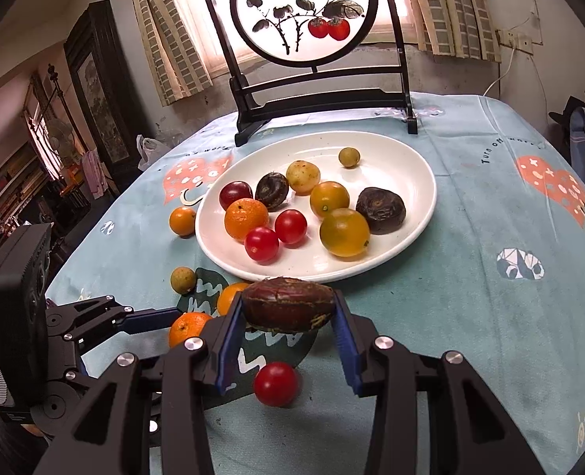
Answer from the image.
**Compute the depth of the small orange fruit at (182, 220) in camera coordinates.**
About 27.6 centimetres from the camera.

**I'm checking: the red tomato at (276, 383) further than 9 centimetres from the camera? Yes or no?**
yes

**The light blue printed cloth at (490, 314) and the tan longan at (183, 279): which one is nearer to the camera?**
Should be the light blue printed cloth.

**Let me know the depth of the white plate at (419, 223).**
Roughly 16.4 centimetres.

